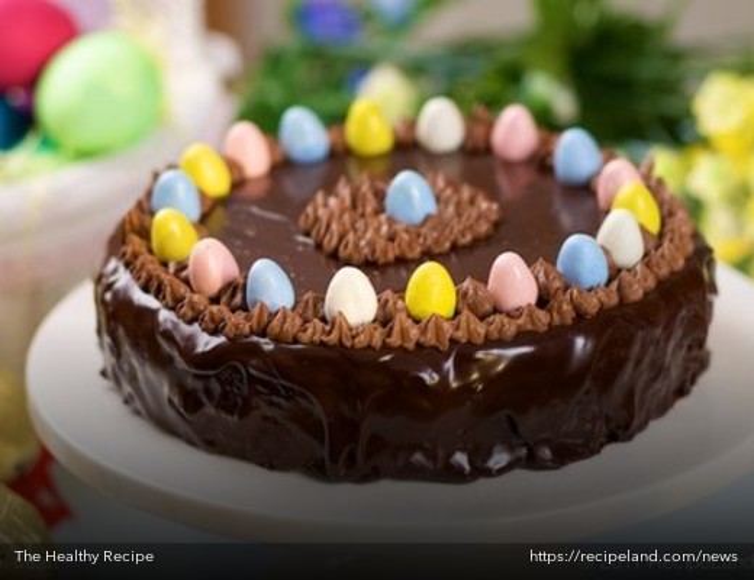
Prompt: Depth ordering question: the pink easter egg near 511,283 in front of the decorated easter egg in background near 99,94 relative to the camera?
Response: yes

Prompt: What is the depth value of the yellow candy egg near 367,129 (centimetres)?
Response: approx. 97.3 centimetres

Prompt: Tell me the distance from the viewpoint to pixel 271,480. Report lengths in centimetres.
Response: approx. 80.7 centimetres

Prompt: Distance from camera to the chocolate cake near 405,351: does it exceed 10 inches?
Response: yes

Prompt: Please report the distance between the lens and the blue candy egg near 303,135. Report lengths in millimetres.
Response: approx. 966 millimetres

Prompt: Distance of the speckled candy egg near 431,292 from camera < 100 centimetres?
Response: yes

